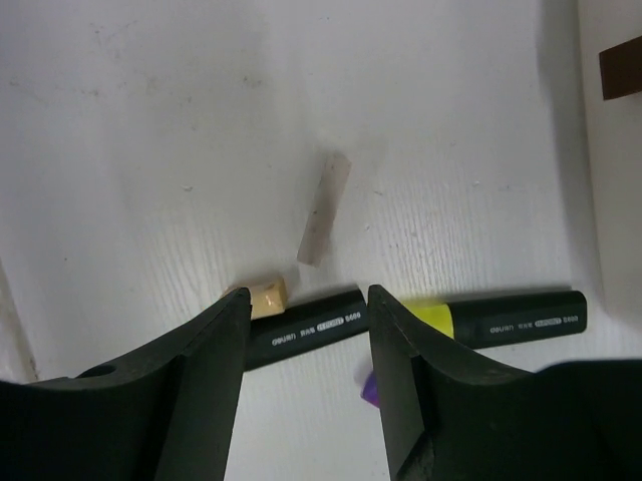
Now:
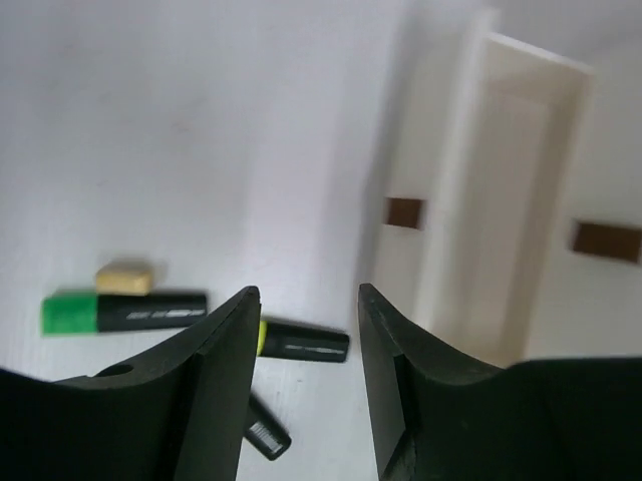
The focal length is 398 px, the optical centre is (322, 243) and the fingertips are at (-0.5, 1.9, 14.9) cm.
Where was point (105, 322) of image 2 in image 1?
[249, 356]
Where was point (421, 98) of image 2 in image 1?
out of view
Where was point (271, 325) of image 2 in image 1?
[455, 306]
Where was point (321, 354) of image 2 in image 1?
[545, 328]
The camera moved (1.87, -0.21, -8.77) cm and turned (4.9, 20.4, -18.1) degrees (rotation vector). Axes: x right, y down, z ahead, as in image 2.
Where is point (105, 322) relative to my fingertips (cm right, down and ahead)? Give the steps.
In image 1: (249, 356)
Lens distortion: small
Corrected for the turn = (249, 356) rotated by (-4.9, -20.4, 18.1) degrees = (36, 356)
Parallax in x = 36 - 105 = -69 px
Pixels from centre = 36 - 322 = -286 px
Depth = (focal length * move right - pixels from centre * move ahead) / parallax = (398 * 1.87 - (-286) * (-8.77)) / (-69) = (744.26 - 2508.22) / (-69) = -1763.96 / (-69) = 25.6 cm
Right of the camera ≈ -14.1 cm
Down from the camera ≈ 5.1 cm
From the fingertips = (right, down, depth) - fingertips = (-14.1, 5.1, 25.6) - (-0.5, 1.9, 14.9) = (-13.6, 3.2, 10.7) cm
Between the fingers? no
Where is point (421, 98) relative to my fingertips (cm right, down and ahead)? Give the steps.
In image 1: out of view, so can't triangulate
Estimated depth ≈ 28.4 cm
Right of the camera = (x - centre x) * depth / focal length = (421 - 322) * 28.4 / 398 = 7.1 cm
Down from the camera = (y - centre y) * depth / focal length = (98 - 243) * 28.4 / 398 = -10.3 cm
From the fingertips = (right, down, depth) - fingertips = (7.1, -10.3, 28.4) - (-0.5, 1.9, 14.9) = (7.6, -12.2, 13.5) cm
Between the fingers? no
